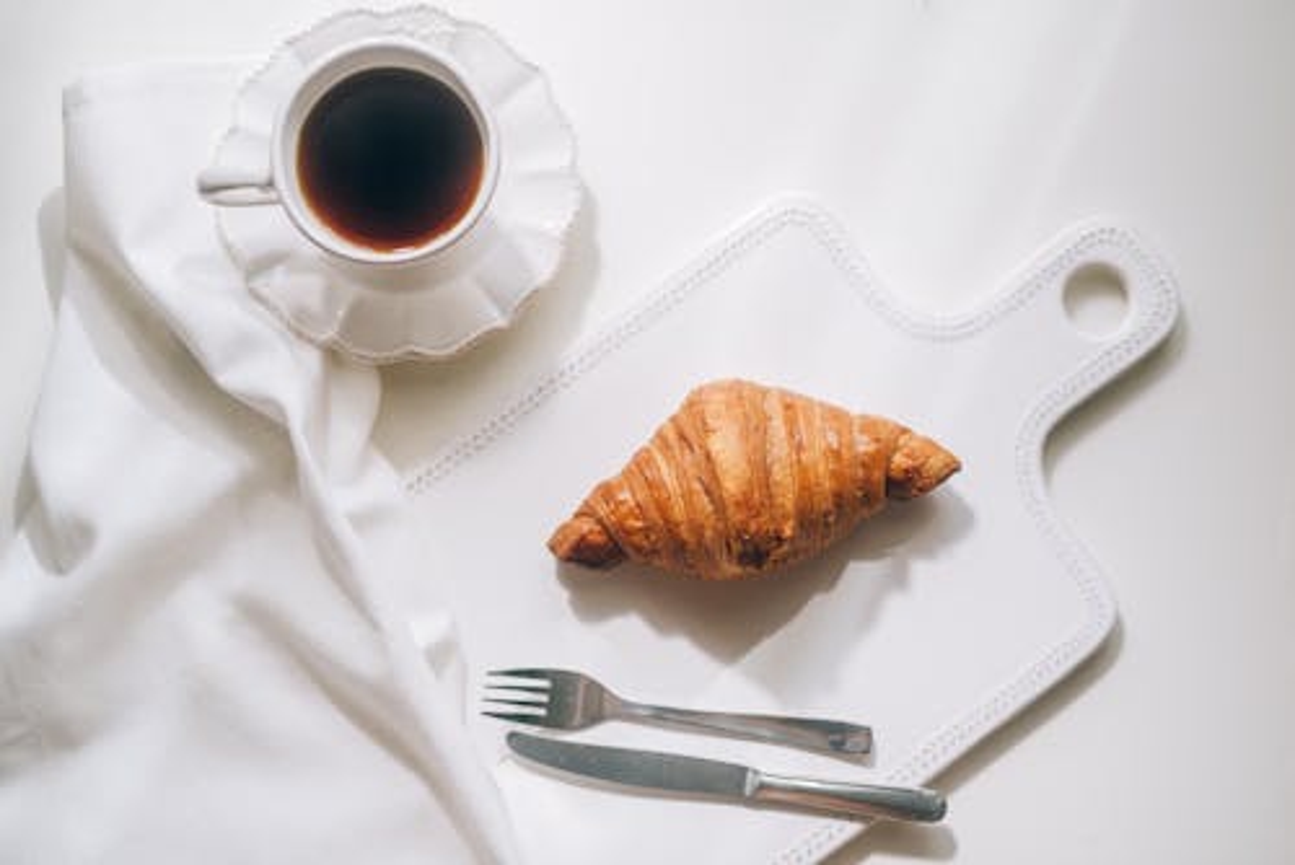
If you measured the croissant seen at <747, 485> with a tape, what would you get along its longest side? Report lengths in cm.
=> 16.3
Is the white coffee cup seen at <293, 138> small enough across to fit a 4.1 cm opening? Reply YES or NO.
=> NO
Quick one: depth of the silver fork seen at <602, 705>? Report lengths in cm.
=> 75.1
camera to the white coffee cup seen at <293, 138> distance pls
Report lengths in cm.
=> 70.4
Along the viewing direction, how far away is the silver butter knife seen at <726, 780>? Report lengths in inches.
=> 29.2
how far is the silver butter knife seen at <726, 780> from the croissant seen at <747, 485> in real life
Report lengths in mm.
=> 128
